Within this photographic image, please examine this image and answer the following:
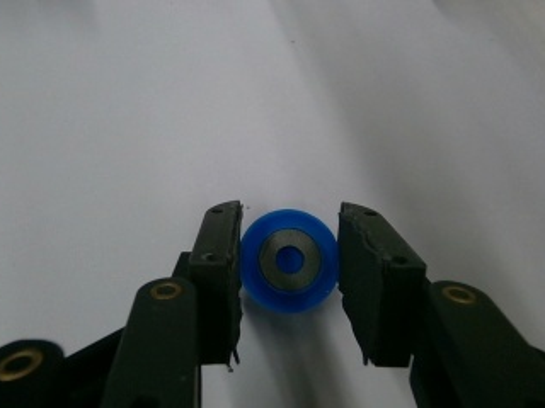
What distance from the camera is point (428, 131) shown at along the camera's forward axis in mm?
139

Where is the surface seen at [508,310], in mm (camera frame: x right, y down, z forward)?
(73, 33, 118)

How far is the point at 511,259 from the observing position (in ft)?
0.406

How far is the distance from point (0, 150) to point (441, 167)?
16.0 centimetres

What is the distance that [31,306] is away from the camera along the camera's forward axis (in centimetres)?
11.3

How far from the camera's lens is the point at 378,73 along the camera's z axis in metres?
0.147

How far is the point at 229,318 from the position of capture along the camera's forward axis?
0.073 meters

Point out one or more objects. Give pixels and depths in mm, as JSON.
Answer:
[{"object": "small blue wheel", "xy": [288, 272], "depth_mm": 85}, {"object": "white tabletop", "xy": [63, 109], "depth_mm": 137}]

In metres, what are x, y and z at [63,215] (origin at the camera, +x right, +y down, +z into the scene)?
(-0.072, 0.004, 0.123)

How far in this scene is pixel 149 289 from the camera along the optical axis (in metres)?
0.067

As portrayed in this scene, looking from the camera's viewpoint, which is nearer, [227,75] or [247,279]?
[247,279]

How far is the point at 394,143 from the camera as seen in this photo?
0.448 feet

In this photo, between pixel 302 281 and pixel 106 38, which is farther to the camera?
pixel 106 38

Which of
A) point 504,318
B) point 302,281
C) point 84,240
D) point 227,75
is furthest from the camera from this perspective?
point 227,75

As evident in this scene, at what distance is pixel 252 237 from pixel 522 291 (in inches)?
3.62

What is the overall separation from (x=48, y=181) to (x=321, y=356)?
4.32 inches

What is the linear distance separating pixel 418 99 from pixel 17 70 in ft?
0.519

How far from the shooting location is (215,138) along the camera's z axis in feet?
0.443
